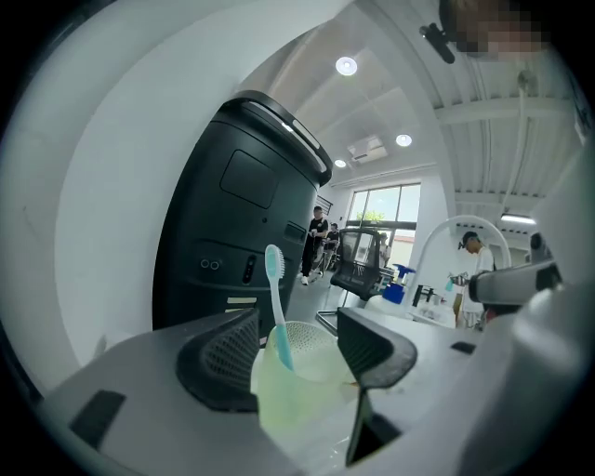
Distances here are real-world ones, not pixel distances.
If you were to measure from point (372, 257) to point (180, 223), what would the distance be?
132.2 cm

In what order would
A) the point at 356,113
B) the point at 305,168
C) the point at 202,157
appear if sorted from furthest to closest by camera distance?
1. the point at 356,113
2. the point at 305,168
3. the point at 202,157

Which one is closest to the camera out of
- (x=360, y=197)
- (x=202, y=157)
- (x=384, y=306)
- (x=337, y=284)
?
(x=384, y=306)

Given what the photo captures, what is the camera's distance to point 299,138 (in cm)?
42.0

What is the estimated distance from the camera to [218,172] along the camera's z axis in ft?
1.021

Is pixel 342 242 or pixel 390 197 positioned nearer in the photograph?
pixel 342 242

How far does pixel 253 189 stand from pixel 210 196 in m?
0.119

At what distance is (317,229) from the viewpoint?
9.568ft

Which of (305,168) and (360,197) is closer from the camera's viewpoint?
(305,168)

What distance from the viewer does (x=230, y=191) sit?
13.26 inches

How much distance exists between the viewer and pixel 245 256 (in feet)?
1.286

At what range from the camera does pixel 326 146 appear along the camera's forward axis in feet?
18.770

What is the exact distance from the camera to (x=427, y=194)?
3.835 m

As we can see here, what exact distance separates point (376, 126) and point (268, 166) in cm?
579.7

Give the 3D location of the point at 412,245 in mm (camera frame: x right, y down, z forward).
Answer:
(3975, 309, 4156)

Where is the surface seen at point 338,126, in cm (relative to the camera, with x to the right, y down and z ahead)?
(153.6, -432.3, 453.6)

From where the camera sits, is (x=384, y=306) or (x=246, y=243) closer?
(x=384, y=306)

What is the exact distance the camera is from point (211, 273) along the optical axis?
1.083 ft

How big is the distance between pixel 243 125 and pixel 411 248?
5.692 m

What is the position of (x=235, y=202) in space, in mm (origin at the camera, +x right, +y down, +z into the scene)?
(-171, -94, 351)

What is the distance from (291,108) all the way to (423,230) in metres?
6.618

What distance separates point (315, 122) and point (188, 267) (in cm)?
656.2

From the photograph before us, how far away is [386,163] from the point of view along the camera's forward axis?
492.2 centimetres
